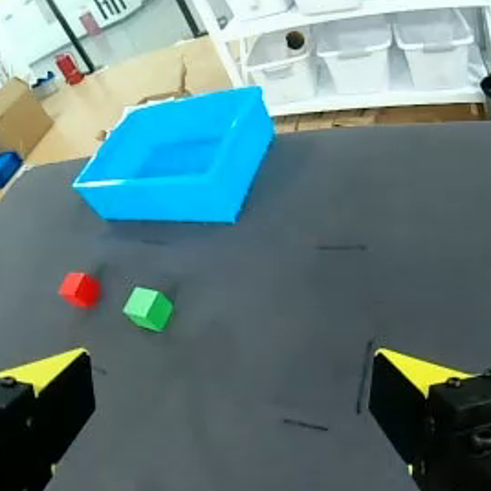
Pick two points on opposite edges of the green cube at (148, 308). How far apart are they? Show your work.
Actual span: about 4.4 cm
Opposite edges: (128, 298), (169, 319)
Apparent span = sqrt((169 - 128)^2 + (319 - 298)^2) = 46 px
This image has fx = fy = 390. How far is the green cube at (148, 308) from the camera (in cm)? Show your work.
Distance from the camera = focal length * actual span / apparent span = 390 * 4.4 / 46 = 37.3 cm
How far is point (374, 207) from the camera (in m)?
0.356
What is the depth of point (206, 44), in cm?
272.5
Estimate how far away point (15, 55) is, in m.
3.810
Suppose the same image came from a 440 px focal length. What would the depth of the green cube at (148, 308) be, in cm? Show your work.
Distance from the camera = focal length * actual span / apparent span = 440 * 4.4 / 46 = 42.1 cm
